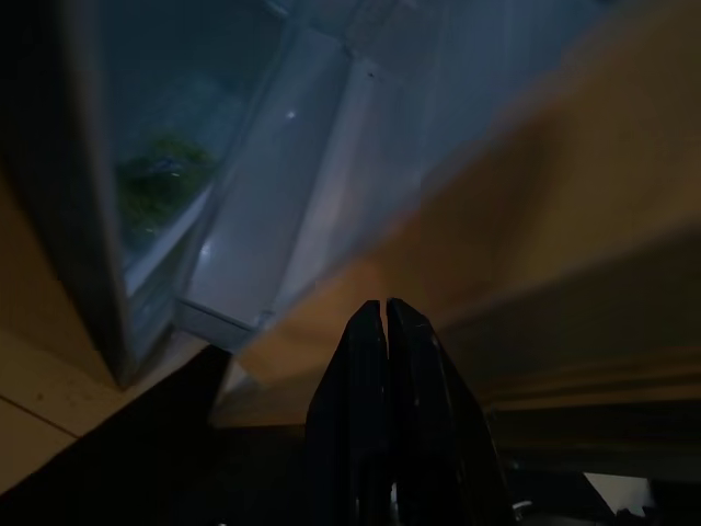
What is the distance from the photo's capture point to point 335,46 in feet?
1.850

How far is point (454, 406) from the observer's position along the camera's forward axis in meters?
0.075

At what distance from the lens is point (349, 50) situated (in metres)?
0.564

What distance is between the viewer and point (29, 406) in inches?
26.85

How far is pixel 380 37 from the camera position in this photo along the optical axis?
53.2 cm

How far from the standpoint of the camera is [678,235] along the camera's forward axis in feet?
0.291

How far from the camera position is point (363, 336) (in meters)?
0.088

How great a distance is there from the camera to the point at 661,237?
91 mm

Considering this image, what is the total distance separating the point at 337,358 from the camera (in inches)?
3.34
